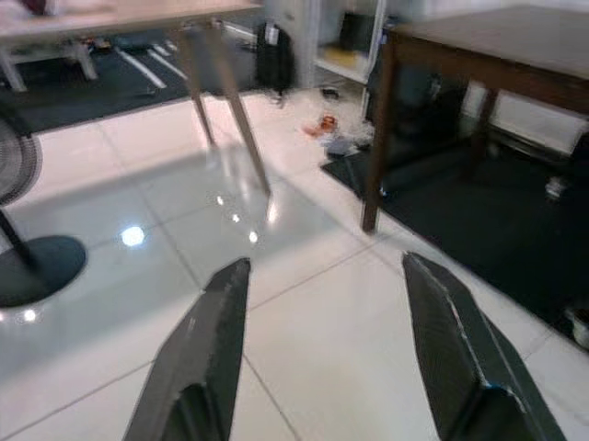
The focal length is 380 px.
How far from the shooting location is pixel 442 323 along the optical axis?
0.080m

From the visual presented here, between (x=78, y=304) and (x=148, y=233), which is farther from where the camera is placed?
(x=148, y=233)

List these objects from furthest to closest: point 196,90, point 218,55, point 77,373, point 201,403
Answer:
point 196,90, point 218,55, point 77,373, point 201,403

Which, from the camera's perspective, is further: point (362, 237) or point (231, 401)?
point (362, 237)

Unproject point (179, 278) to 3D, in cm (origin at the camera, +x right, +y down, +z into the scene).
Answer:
(-36.3, 18.2, 113.2)

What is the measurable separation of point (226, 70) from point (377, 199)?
638 millimetres

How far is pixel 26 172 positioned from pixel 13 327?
0.419 metres

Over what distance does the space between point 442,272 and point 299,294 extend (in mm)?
999

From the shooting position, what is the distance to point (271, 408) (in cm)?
82.6

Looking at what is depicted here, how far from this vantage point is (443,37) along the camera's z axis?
0.848 m

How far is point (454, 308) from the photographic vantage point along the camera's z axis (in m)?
0.078

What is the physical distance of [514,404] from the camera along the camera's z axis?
64 mm

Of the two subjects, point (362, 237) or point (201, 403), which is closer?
point (201, 403)

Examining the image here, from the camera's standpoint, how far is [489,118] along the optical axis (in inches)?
57.02

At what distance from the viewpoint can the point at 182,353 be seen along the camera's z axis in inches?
2.81

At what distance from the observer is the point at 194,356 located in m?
0.069

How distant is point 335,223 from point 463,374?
1.266m

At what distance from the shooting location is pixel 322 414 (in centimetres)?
81.3

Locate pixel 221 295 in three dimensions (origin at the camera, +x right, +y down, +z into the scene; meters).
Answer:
(-0.018, 0.018, 0.086)

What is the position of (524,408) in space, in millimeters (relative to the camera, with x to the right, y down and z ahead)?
(38, 32, 63)

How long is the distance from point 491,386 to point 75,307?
3.966 ft

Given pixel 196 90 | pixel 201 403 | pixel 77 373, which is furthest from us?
pixel 196 90

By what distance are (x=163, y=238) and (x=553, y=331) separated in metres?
1.192
